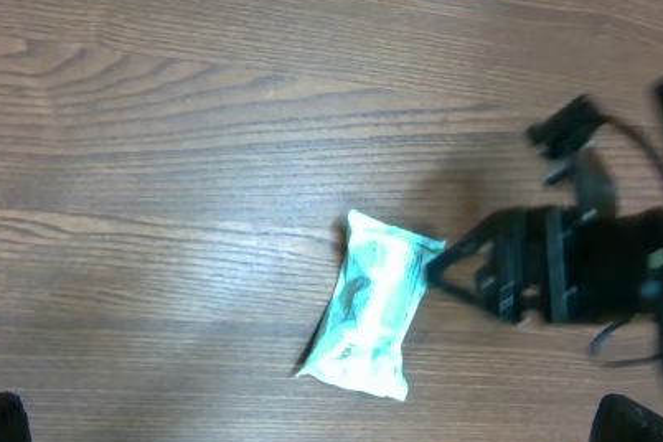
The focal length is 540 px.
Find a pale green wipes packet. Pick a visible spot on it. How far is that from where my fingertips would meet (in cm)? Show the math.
Where the fingertips would meet: at (294, 425), depth ≈ 9.5 cm
Pale green wipes packet: at (355, 357), depth ≈ 39.0 cm
Forward = object depth - fingertip depth = 39.0 - 9.5 = 29.5 cm
Right of the fingertips ≈ 4.1 cm
Down from the fingertips ≈ 5.5 cm
Straight-line distance = sqrt(forward^2 + right^2 + down^2) = sqrt(29.5^2 + 4.1^2 + 5.5^2) = 30.3 cm
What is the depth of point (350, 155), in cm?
42.3
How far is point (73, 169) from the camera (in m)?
0.38
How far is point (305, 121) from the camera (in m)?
0.42
